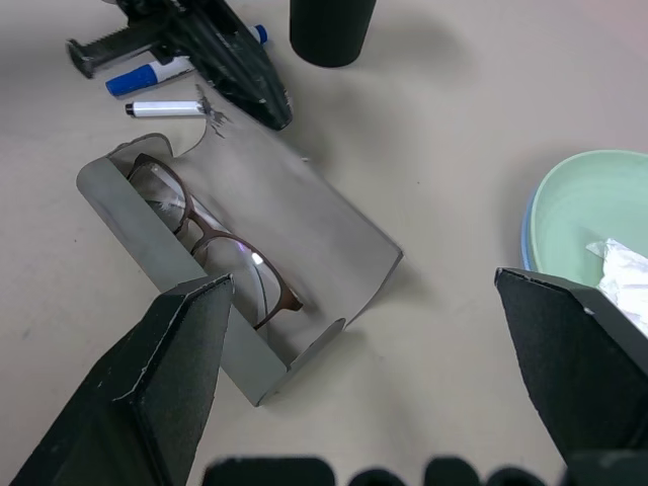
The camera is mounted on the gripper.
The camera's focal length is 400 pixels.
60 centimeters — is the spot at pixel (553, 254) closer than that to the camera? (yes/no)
yes
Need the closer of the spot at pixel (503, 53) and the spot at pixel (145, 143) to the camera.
the spot at pixel (145, 143)
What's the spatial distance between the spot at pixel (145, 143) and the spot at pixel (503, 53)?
approx. 32.1 centimeters
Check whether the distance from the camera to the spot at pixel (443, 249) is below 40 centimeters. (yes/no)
yes
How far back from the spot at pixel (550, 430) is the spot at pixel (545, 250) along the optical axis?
approx. 15.8 centimeters
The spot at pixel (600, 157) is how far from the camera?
approx. 26.9 centimeters
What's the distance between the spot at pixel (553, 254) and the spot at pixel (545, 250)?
approx. 0.6 centimeters
